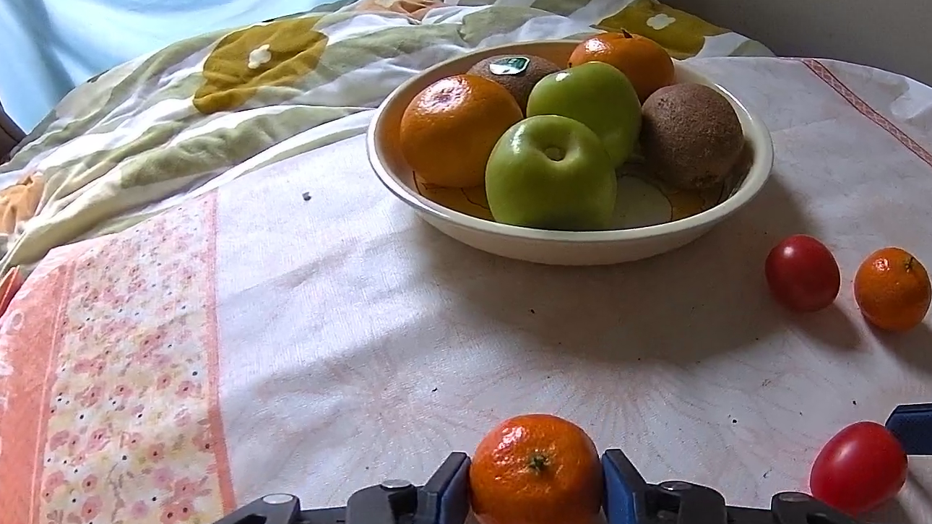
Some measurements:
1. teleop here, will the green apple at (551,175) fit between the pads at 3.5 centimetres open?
no
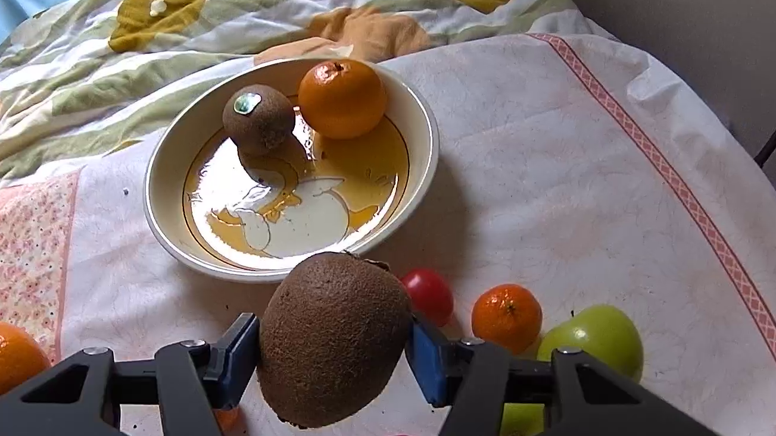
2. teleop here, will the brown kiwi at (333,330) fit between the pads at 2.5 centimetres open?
no
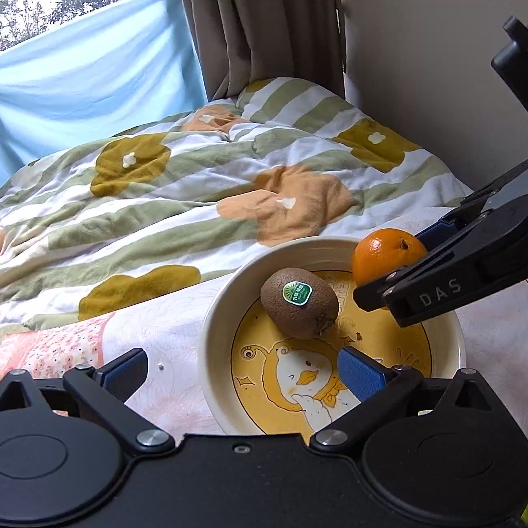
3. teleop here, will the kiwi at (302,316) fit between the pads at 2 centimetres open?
no
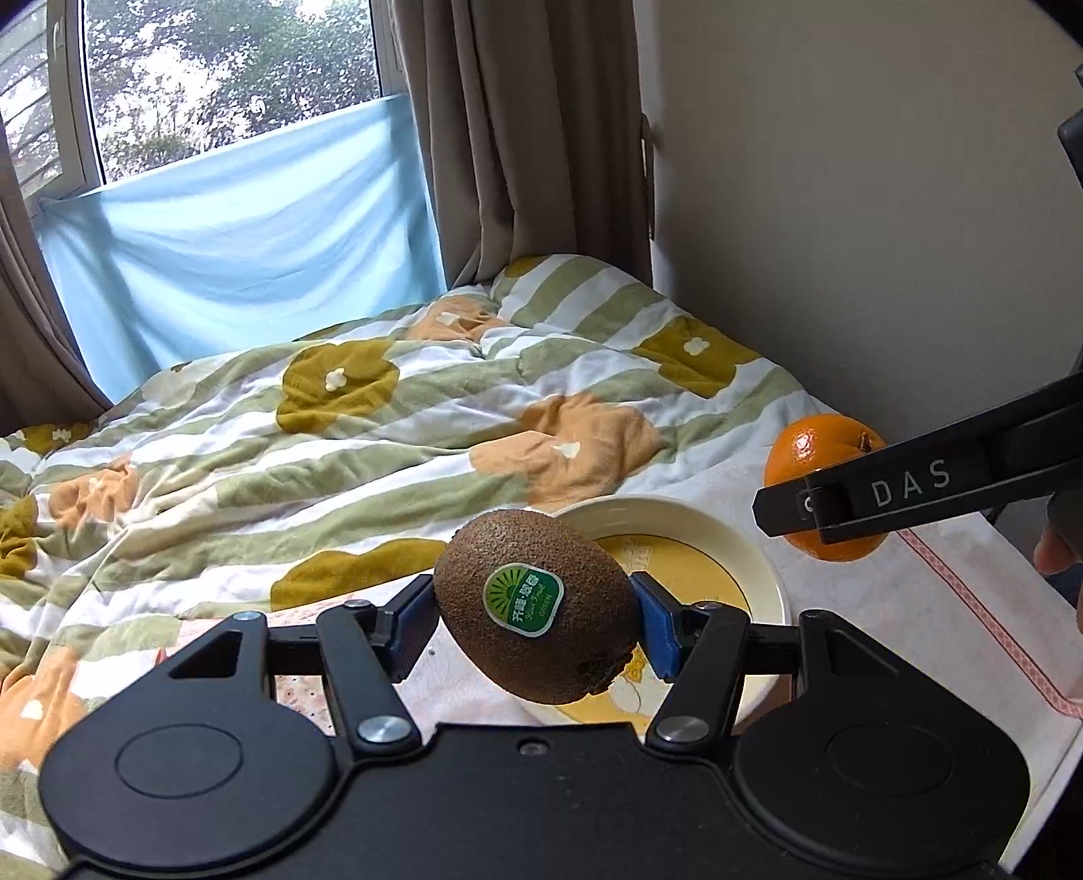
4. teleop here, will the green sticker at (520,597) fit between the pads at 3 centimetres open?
yes
